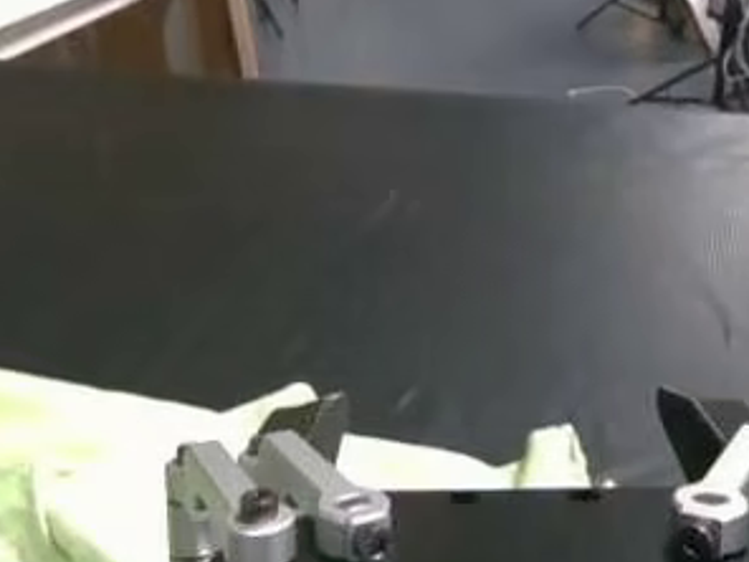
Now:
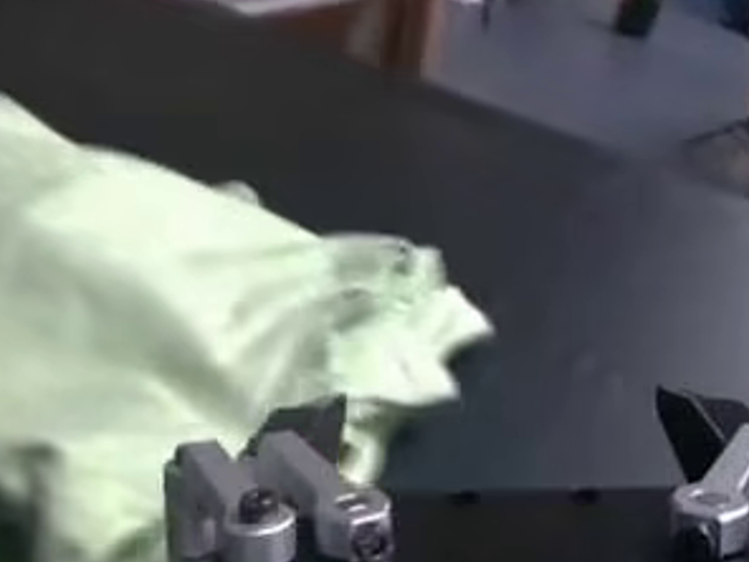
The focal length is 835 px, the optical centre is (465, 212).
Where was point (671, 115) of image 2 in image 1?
[559, 2]
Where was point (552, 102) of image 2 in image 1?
[439, 26]
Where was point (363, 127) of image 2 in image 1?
[101, 149]
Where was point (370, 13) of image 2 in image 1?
[177, 4]
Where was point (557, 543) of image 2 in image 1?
on the gripper
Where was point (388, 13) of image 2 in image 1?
out of view
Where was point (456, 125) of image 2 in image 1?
[208, 114]
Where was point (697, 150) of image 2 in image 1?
[591, 30]
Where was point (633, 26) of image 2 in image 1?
out of view
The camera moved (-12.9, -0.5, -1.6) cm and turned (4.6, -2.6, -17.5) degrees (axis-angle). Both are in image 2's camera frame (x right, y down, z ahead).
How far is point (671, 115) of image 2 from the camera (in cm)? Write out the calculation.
Same point in image 1: (559, 2)
Lens distortion: small
With the camera's turn undone = (559, 2) rotated by (-4.6, 2.6, 17.5) degrees = (644, 113)
Parallax in x = 644 − 671 = -27 px
Pixels from centre = 644 − 465 = 179 px
Depth = (focal length × move right − pixels from centre × move ahead) / parallax = (835 × (-12.9) − 179 × (-1.6)) / (-27) = (-10771.5 − (-286.4)) / (-27) = -10485.1 / (-27) = 388.3 cm
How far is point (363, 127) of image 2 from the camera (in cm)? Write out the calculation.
Same point in image 1: (101, 149)
Lens distortion: small
With the camera's turn undone = (101, 149) rotated by (-4.6, 2.6, 17.5) degrees = (172, 118)
Parallax in x = 172 − 363 = -191 px
Pixels from centre = 172 − 465 = -293 px
Depth = (focal length × move right − pixels from centre × move ahead) / parallax = (835 × (-12.9) − (-293) × (-1.6)) / (-191) = (-10771.5 − 468.8) / (-191) = -11240.3 / (-191) = 58.8 cm
